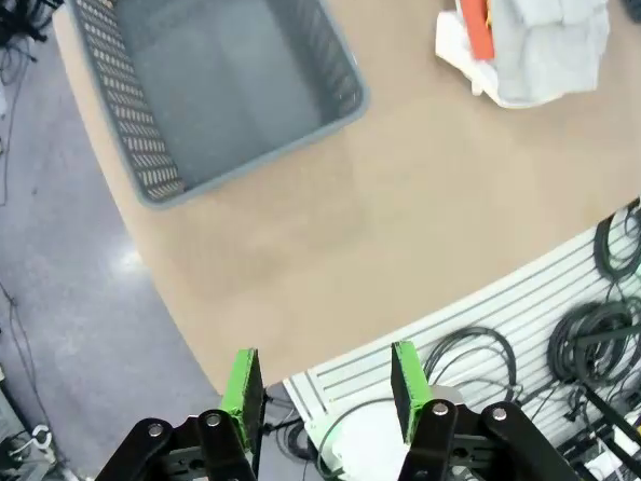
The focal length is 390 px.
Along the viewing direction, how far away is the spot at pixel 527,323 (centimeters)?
I'd estimate 66.4 cm.
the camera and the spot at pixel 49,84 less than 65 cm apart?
no
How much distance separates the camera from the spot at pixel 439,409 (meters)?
Approximately 0.098 m.
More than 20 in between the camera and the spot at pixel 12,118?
yes
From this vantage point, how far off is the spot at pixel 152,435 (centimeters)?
It's roughly 9.0 cm from the lens.
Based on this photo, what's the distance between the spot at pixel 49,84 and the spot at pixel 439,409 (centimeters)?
approx 168.1 cm
